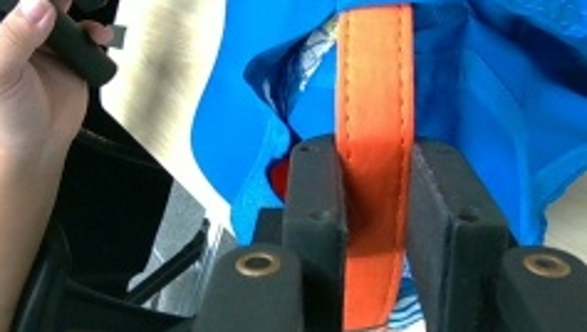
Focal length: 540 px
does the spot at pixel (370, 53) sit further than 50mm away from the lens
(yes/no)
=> yes
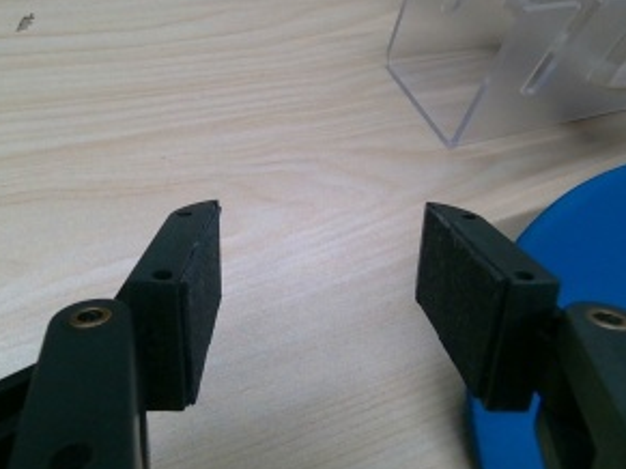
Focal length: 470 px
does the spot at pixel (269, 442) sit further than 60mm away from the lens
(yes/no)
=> yes
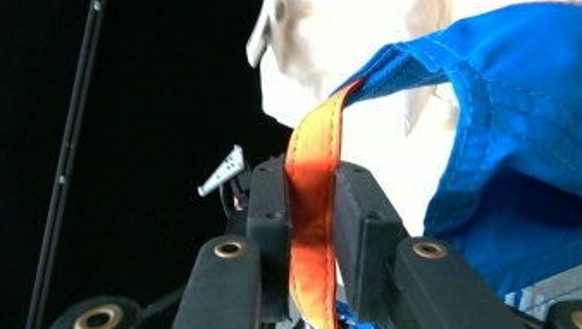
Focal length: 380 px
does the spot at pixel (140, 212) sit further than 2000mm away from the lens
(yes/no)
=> no
